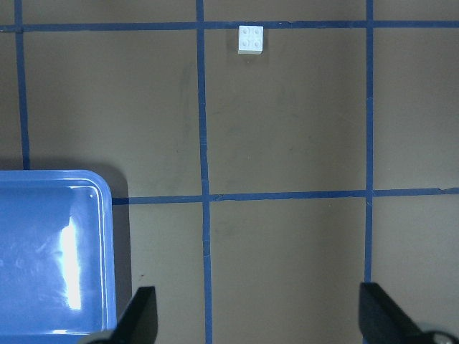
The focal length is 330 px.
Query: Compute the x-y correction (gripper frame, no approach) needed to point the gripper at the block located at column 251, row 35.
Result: It's 1.4 centimetres to the right and 20.6 centimetres up.
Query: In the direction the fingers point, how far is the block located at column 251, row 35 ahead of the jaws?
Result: About 30.4 centimetres along the axis.
